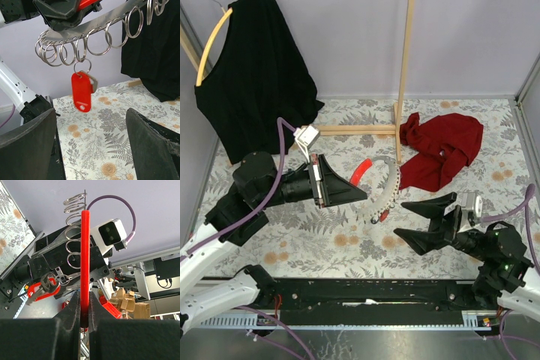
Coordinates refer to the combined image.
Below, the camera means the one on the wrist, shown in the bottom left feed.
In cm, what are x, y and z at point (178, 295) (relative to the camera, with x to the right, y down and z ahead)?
(257.8, 72.7, 468.1)

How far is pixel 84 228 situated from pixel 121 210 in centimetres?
66.2

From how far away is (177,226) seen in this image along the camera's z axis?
0.76m

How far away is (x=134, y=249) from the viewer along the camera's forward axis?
2.852 ft

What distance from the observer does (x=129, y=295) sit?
417.8 centimetres

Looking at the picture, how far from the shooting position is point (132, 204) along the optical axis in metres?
0.70

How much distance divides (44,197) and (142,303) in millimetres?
3858

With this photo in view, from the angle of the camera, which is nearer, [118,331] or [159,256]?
[118,331]

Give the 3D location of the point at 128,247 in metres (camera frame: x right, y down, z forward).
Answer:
(0.202, -0.120, 0.861)

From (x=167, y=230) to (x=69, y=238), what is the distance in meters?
0.65

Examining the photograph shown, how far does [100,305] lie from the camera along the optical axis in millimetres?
105

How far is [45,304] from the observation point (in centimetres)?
69.2

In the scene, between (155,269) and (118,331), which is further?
(155,269)

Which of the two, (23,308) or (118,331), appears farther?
(23,308)

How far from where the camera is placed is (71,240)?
0.926 feet

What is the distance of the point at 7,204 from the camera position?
2.074 feet

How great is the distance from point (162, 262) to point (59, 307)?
0.63 m

